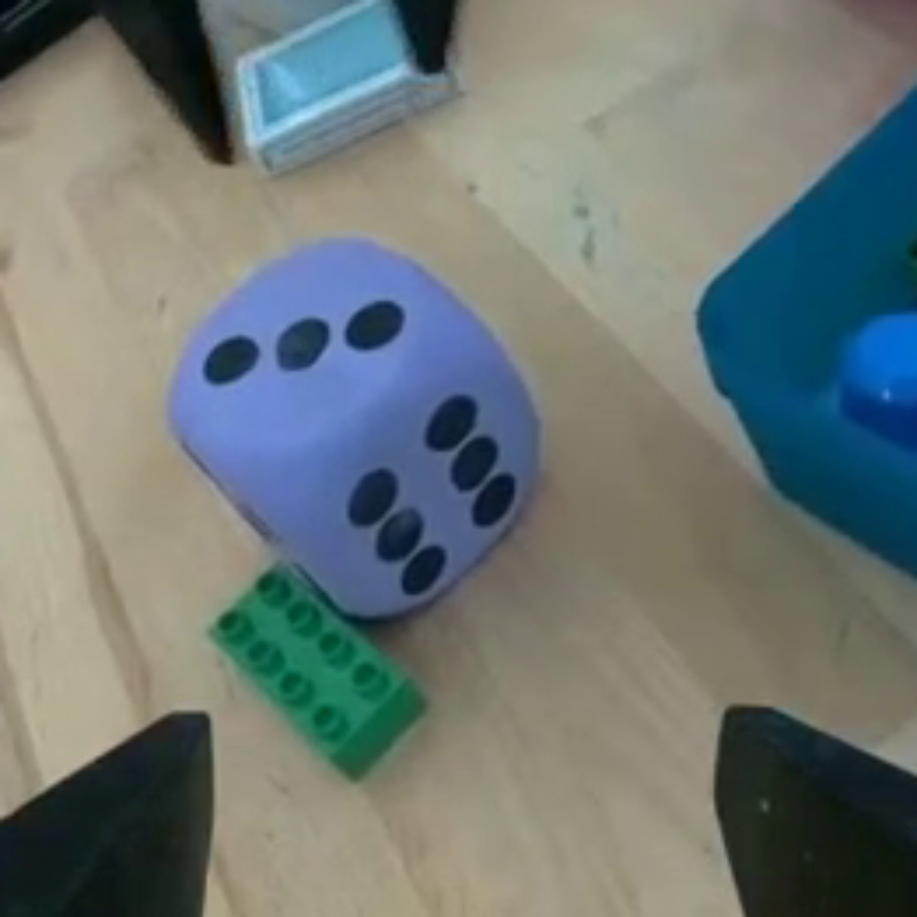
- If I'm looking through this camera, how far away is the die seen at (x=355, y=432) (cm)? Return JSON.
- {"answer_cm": 28.6}
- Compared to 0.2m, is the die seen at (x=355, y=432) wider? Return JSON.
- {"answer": false}
